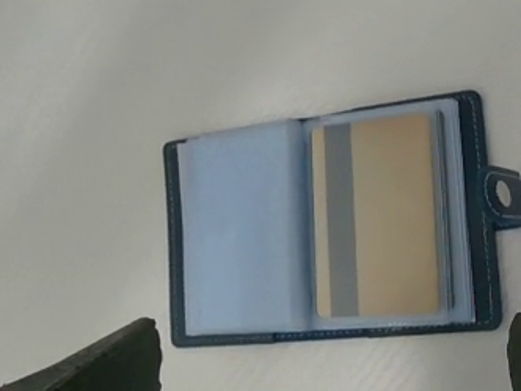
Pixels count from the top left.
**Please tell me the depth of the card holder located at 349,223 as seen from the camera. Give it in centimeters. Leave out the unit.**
27.1

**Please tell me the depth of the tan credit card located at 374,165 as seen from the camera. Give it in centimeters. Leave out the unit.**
27.0

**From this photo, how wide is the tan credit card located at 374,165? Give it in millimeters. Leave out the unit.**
54

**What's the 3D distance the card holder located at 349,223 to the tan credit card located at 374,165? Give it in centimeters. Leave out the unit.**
2.8

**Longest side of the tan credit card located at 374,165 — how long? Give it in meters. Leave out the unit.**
0.085

